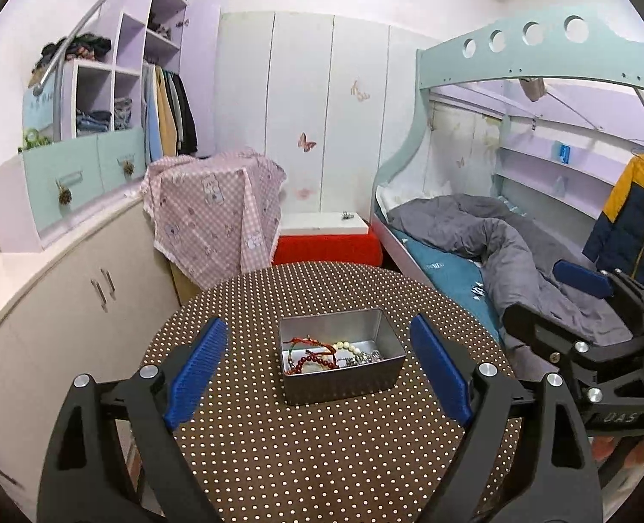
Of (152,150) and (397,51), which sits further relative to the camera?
(397,51)

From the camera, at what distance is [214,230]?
1.060 m

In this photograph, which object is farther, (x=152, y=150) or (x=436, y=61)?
(x=436, y=61)

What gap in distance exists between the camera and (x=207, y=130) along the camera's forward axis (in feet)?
4.566

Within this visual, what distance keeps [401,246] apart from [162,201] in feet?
3.992

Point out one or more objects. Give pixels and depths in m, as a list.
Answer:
- round polka-dot table (317, 453): 0.232 m

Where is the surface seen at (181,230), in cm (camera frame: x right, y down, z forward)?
(-61.8, -13.2, 104.4)

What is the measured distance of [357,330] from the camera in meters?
0.370

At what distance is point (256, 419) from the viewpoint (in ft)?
0.866

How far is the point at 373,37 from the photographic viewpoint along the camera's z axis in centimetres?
127.8

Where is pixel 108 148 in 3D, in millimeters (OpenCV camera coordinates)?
(-817, -418, 692)

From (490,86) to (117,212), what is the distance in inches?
100.05

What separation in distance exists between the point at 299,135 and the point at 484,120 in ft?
4.904

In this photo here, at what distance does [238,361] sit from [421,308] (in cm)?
32.9

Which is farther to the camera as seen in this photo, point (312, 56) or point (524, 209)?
point (524, 209)

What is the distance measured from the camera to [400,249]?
1431 mm

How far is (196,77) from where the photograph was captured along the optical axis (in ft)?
3.938

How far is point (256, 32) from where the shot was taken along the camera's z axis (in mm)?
1177
